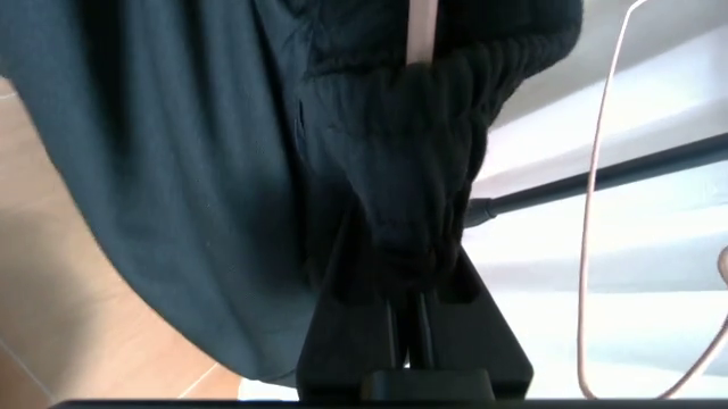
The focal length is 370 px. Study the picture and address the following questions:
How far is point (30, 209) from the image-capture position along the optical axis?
2.797ft

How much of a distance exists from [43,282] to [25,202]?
195 mm

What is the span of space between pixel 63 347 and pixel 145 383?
0.670 ft

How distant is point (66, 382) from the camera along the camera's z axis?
2.692 ft

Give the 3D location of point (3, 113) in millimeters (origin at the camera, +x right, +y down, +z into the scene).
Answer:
(-865, -222, 864)

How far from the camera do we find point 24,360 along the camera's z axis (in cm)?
78.8

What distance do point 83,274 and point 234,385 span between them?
0.488 metres

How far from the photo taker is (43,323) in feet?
2.693

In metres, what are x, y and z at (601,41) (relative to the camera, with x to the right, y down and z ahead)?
(0.332, -0.228, 0.500)

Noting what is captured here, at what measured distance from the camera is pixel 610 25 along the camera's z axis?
483mm

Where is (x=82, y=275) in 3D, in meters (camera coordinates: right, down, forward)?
(-0.690, 0.175, 0.884)

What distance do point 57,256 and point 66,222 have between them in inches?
3.34

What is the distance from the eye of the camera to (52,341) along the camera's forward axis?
0.823m

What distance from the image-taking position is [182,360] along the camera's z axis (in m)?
0.968

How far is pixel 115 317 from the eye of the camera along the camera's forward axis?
2.965ft

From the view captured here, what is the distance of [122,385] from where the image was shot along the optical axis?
87.9 centimetres

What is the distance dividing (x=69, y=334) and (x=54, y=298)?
93mm
